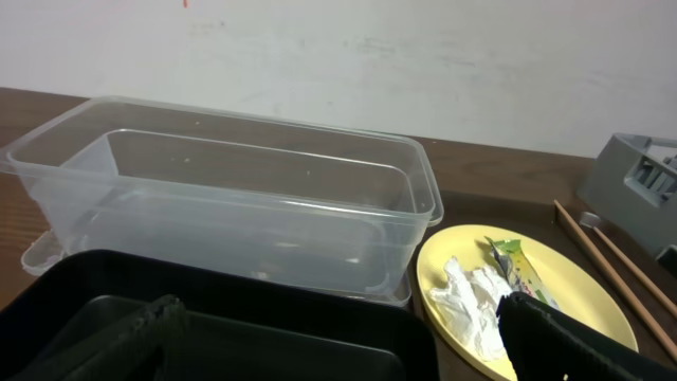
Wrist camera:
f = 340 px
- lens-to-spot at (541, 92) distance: 59 centimeters.
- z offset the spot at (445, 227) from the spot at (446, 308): 12 centimeters.
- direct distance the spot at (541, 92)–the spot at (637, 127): 21 centimeters.
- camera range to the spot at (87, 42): 52 centimeters.
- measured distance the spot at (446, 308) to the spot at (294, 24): 45 centimeters.
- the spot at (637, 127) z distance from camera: 63 centimeters.
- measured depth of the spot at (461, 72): 56 centimeters.
